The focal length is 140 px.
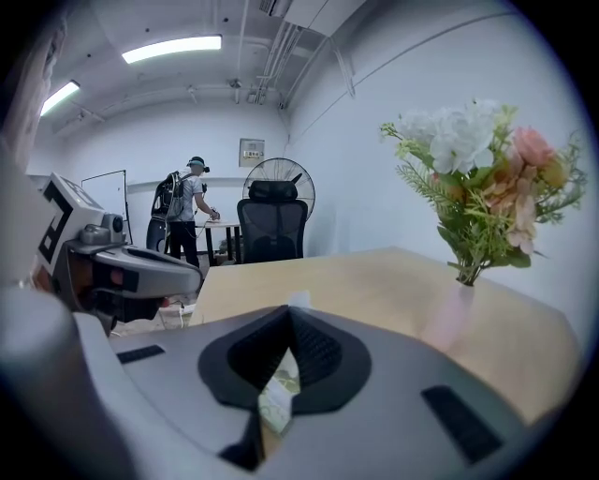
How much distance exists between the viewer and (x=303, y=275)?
0.420m

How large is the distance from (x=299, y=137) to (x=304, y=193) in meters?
1.363

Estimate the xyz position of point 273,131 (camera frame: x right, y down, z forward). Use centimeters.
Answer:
(-37.6, -206.9, 231.0)

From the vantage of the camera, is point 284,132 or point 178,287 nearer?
point 178,287

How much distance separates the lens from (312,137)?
5.405 feet

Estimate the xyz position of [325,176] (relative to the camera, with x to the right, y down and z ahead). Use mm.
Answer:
(356, -703, 1479)

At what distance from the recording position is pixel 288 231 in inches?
41.23

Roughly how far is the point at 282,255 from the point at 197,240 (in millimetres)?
2237

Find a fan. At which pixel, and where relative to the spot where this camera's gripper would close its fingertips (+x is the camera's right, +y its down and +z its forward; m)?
[278, 169], offset (-0.140, -0.744, 1.191)

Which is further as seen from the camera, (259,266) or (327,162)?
(327,162)

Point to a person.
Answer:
(188, 211)

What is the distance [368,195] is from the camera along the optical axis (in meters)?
0.974

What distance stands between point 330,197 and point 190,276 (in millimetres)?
1470

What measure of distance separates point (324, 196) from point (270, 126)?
1.998 meters

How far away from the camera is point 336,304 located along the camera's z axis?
11.34 inches

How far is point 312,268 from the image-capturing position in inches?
18.23

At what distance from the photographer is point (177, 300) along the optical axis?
119.9 cm

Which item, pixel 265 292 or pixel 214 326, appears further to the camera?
pixel 265 292

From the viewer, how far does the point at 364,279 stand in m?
0.386
